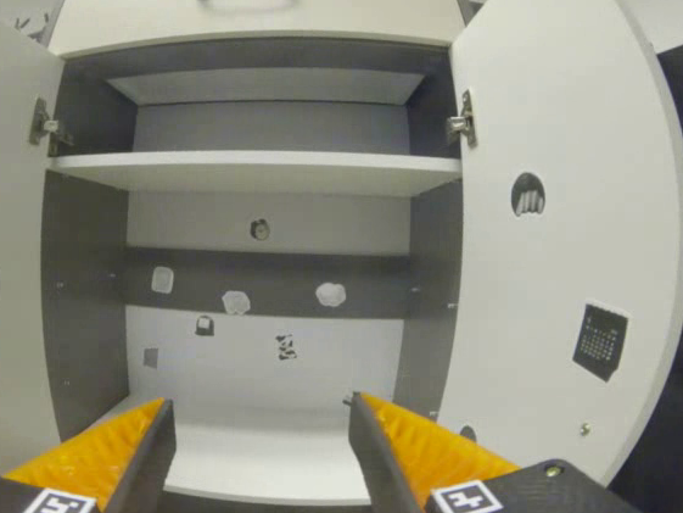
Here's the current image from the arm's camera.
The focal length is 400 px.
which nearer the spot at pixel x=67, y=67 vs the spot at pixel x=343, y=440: The spot at pixel x=67, y=67.
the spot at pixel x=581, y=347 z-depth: 20.3 cm.
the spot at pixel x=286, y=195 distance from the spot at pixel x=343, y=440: 50.4 cm.
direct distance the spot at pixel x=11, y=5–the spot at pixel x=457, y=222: 166.2 cm.
